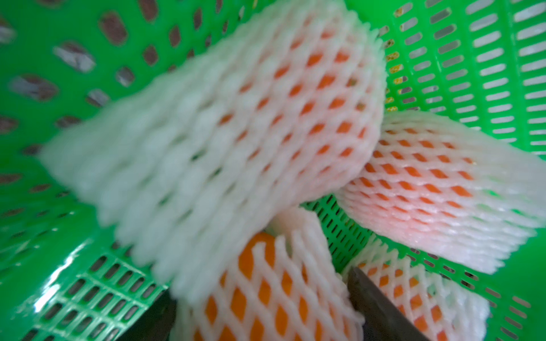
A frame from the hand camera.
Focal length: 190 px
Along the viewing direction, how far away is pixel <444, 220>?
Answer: 3.4 inches
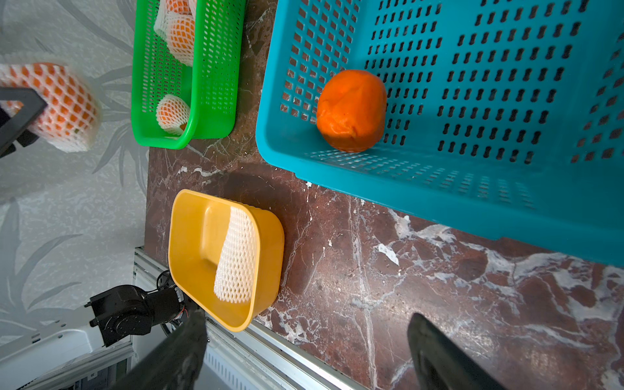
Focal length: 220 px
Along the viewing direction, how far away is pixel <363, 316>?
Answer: 10.2 inches
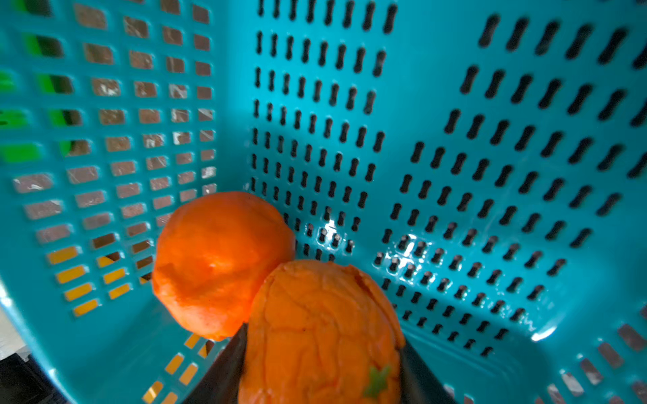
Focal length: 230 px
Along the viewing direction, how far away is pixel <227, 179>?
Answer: 5.7 inches
